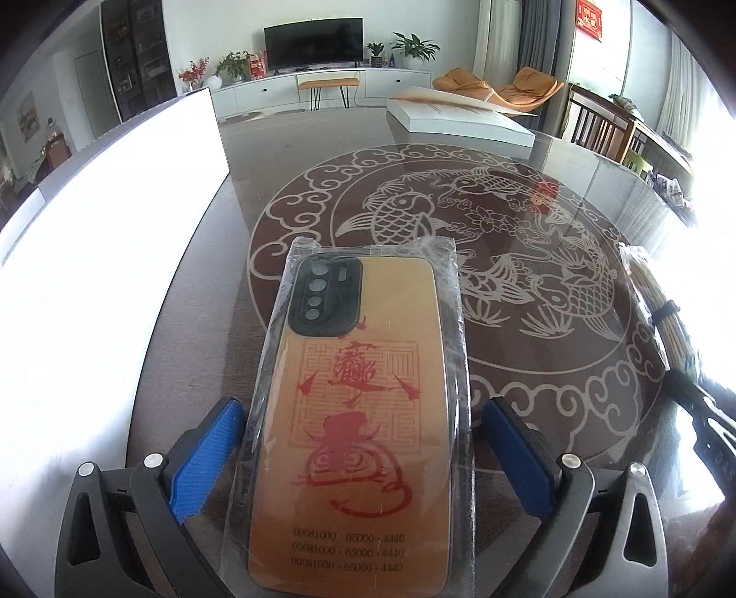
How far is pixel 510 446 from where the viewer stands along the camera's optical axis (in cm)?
8.0

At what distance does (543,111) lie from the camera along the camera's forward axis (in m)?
1.761

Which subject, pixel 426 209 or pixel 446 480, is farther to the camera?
pixel 426 209

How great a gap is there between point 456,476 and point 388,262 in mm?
92

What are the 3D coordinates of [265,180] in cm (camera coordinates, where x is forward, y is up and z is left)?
(22.9, 12.8, 8.8)

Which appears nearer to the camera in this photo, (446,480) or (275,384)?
(446,480)

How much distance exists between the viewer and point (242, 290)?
0.152 m

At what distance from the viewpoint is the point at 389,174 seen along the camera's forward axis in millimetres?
226

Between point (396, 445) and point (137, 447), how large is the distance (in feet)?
0.417

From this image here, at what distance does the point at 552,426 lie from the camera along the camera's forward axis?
104mm

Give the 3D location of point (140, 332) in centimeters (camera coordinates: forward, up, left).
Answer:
(12.5, -0.8, 12.5)

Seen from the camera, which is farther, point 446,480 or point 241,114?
point 241,114

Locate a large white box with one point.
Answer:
(106, 239)

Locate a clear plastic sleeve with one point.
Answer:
[359,414]

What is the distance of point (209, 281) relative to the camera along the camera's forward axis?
157 mm

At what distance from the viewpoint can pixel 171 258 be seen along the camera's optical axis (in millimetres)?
158

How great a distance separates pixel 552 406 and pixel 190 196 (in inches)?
10.78

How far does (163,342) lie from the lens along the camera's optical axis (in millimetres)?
132

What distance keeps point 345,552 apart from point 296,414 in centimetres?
4.9
